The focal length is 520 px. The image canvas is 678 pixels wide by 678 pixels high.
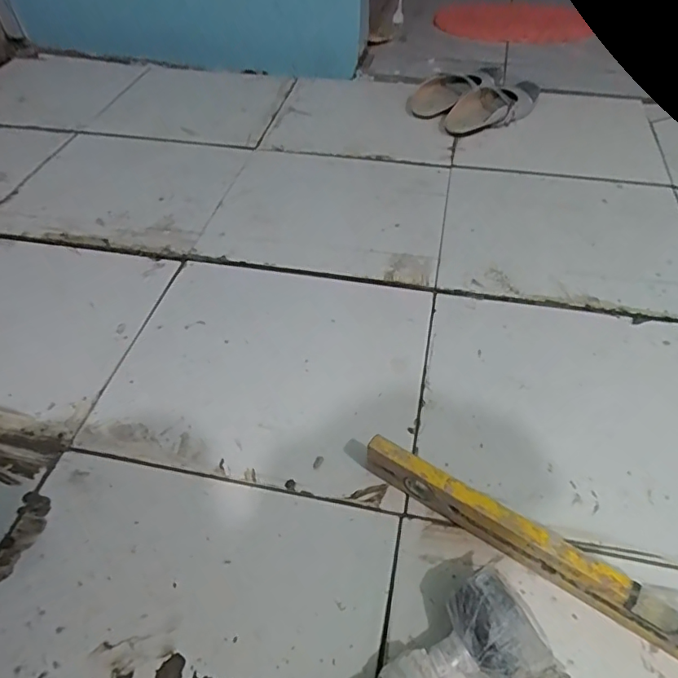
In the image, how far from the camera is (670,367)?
69.2cm

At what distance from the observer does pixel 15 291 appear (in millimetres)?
773

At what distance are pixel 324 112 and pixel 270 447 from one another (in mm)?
955

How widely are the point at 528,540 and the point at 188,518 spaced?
0.346 metres

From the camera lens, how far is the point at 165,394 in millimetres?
664

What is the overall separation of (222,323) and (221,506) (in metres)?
0.280

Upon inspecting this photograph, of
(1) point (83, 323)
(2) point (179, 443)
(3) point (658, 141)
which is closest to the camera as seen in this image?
(2) point (179, 443)

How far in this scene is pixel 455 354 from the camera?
713 mm

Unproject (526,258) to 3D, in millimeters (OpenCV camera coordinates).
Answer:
(302, -129, 839)

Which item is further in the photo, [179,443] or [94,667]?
[179,443]

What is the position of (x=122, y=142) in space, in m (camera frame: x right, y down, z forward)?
(-0.457, -0.416, 1.102)

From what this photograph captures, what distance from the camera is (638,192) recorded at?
0.971 m

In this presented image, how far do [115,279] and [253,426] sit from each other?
36.7 cm

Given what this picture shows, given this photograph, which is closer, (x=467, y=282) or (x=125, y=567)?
(x=125, y=567)

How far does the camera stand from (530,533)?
1.624 feet

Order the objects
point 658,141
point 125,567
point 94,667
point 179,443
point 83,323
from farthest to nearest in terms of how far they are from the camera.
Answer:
point 658,141
point 83,323
point 179,443
point 125,567
point 94,667

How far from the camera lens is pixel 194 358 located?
2.323 feet

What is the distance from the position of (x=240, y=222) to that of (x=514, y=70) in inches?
42.22

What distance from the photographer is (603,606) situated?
48.5 centimetres

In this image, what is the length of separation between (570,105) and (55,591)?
1.310 metres

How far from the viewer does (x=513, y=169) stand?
1035 mm

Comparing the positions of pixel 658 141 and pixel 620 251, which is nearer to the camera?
pixel 620 251

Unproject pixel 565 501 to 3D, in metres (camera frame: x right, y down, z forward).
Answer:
(0.247, 0.178, 0.570)
